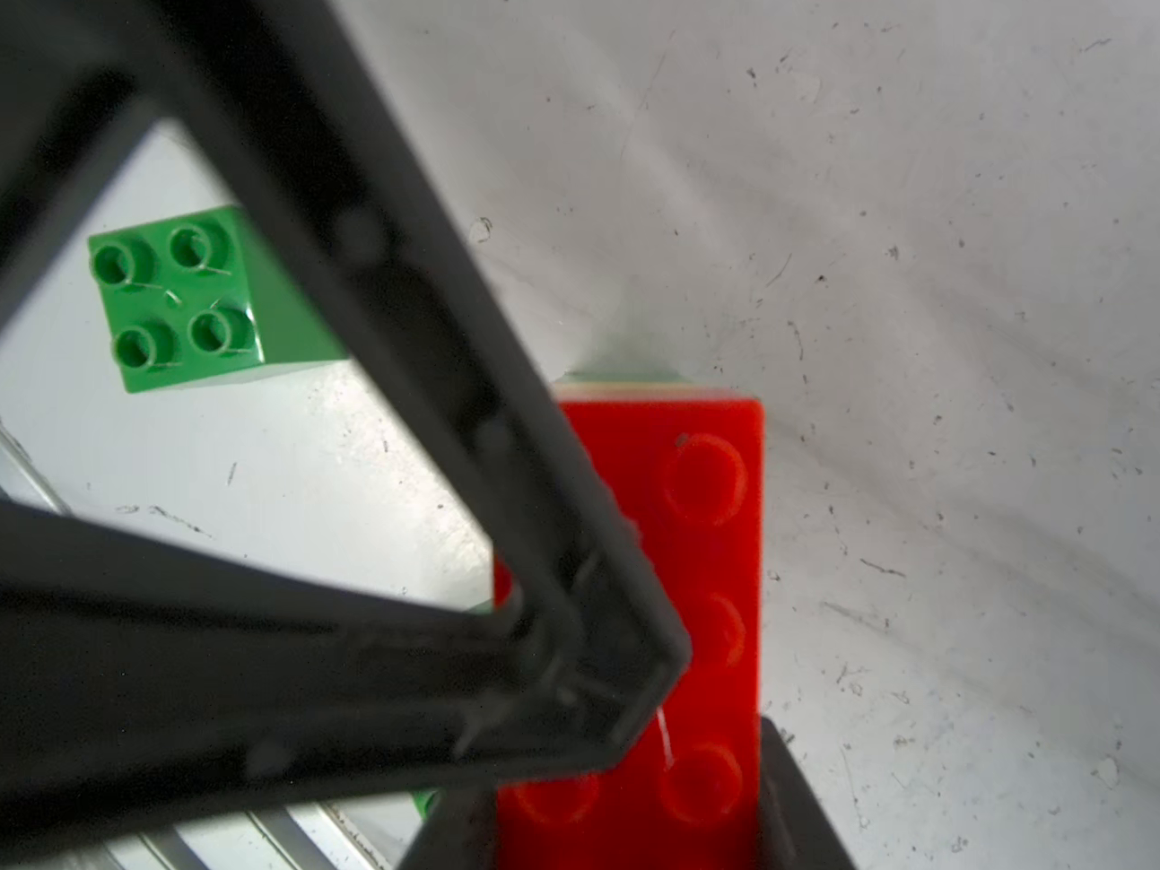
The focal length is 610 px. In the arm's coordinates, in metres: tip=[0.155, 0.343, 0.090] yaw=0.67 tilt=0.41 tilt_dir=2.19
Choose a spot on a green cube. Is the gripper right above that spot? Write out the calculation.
Green cube: pixel (209, 311)
Where the gripper would land: (630, 756)
Error right in the image ≈ -0.085 m
Error up in the image ≈ 0.068 m
Image right, in the arm's axes = (cos(yaw), sin(yaw)) = (cos(0.67), sin(0.67)) = (0.784, 0.621)
Image up, in the arm's axes = (-sin(yaw), cos(yaw)) = (-0.621, 0.784)
Move = error right × image right + error up × image up = -0.085 × (0.784, 0.621) + 0.068 × (-0.621, 0.784) = (-0.109, 0.001) m
Goal = tip + move = (0.155, 0.343) + (-0.109, 0.001) = (0.046, 0.344) m
Length of the move = √((-0.109)² + 0.001²) = 0.109 m
Lined up (within 0.02 m)? 0.109 ≥ 0.02, so no
